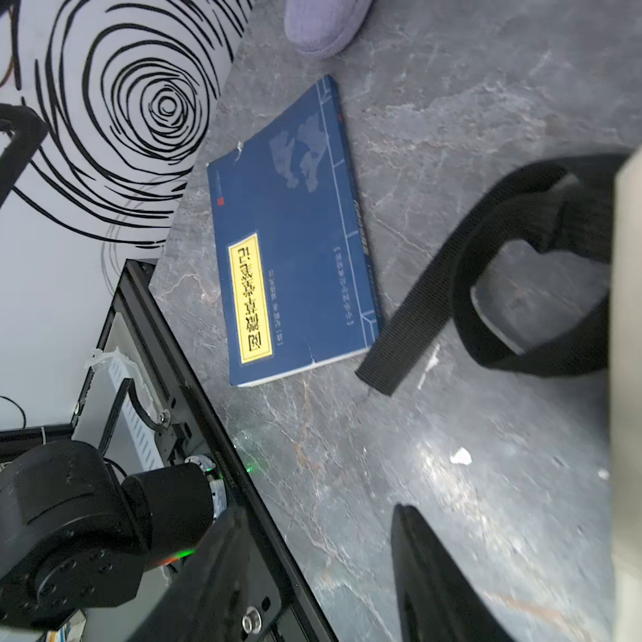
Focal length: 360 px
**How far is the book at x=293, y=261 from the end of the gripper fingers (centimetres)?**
18.6 centimetres, roughly.

